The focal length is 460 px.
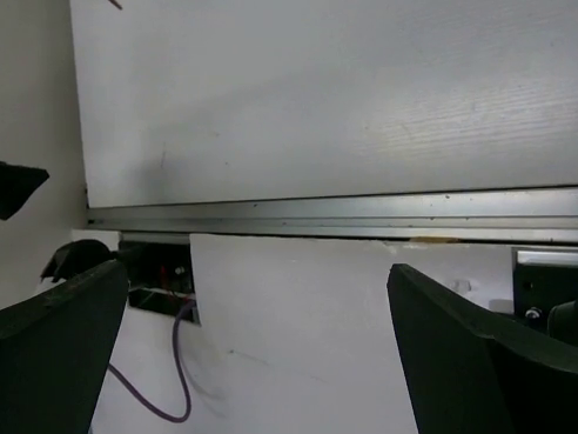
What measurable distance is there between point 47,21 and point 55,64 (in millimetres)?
79

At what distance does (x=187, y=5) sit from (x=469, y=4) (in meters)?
0.367

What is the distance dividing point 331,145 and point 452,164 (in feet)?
0.401

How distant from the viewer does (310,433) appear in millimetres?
508

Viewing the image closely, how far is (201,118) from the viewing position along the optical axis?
0.584 metres

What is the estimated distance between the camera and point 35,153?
0.831m

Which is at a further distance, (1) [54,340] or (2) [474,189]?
(2) [474,189]

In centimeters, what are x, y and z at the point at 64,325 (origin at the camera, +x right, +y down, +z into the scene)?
(-5.2, 2.5, 10.5)

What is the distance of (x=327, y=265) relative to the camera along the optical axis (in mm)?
466

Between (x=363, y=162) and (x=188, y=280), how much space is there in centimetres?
32.1

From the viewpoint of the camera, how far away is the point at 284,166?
0.499 m

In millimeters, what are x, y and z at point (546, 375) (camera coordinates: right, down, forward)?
(36, 22, 64)

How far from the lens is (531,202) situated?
13.41 inches

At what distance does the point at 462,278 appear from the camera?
374 millimetres

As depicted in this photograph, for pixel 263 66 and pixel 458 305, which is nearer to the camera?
pixel 458 305

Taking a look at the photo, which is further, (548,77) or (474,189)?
(474,189)

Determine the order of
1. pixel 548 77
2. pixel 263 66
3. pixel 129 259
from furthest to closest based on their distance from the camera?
pixel 129 259
pixel 263 66
pixel 548 77

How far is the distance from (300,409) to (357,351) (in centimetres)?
11.8

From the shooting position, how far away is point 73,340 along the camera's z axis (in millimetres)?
110

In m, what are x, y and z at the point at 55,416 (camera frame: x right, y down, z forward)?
(-0.053, 0.045, 0.102)

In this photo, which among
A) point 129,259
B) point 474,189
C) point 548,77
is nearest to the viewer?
point 548,77

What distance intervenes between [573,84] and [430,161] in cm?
11.4

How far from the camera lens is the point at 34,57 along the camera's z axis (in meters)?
0.830
